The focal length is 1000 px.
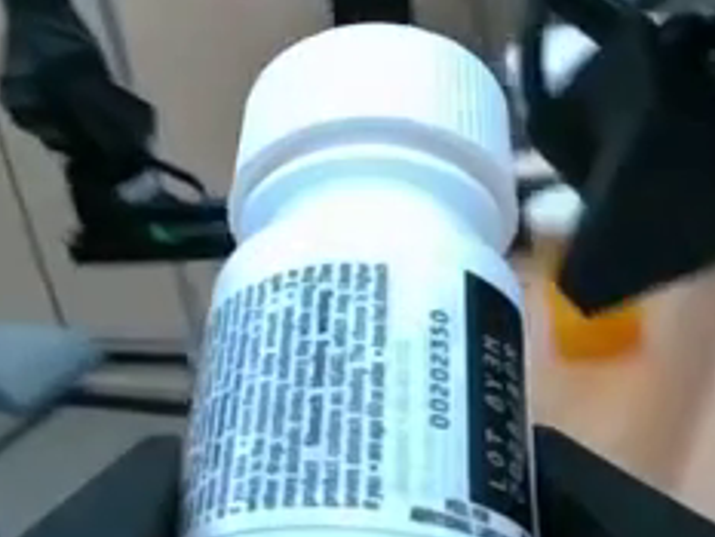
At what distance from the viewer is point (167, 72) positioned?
232.1 cm

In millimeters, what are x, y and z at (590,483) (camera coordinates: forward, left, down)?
(92, -21, 19)

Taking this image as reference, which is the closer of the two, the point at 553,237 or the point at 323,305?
the point at 323,305

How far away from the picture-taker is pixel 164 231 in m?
0.70

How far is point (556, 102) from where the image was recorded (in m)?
0.27

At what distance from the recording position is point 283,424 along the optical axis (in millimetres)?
88

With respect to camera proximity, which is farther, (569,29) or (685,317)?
(569,29)

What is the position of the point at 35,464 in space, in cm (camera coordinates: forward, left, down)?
(214.2, 71.9, 43.7)

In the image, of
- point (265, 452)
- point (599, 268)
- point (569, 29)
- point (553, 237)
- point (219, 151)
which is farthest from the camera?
point (219, 151)

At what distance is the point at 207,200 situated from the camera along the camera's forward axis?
707mm

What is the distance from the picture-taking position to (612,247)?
19.4 centimetres

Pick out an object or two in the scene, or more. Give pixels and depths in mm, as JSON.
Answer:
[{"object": "printed label", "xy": [351, 406], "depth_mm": 89}]

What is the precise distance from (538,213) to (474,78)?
1.036 ft

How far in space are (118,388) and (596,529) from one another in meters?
2.39

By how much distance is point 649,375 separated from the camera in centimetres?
41.9

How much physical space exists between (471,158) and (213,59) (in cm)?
237.9

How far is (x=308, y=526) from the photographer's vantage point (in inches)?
3.22
